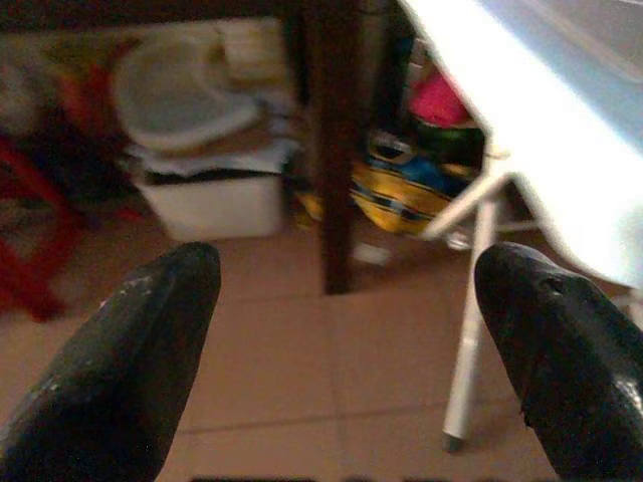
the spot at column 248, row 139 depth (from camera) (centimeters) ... 89.2
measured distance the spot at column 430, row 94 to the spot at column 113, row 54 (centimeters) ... 75.1
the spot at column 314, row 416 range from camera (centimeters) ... 77.8
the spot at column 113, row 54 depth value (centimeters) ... 98.4
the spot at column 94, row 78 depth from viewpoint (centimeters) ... 96.4
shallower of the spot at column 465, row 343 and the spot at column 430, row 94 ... spot at column 465, row 343
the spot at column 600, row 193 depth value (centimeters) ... 13.2
